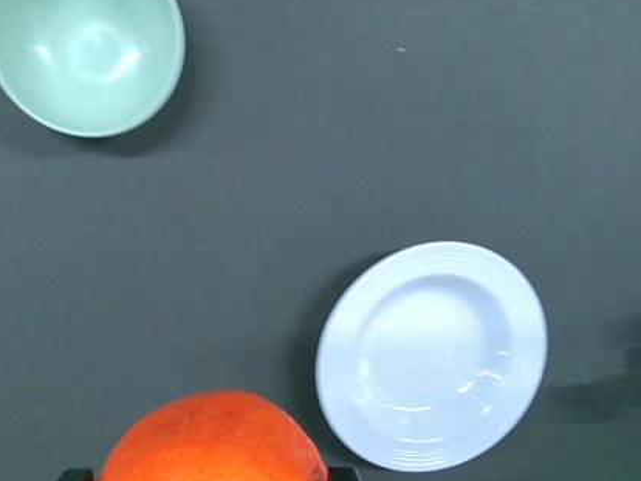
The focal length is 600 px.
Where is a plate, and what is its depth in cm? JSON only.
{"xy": [432, 350], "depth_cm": 57.2}
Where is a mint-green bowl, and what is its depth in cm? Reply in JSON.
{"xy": [81, 25], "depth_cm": 45.7}
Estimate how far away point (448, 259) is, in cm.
53.2
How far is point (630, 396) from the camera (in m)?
0.635
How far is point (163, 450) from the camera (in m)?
0.146
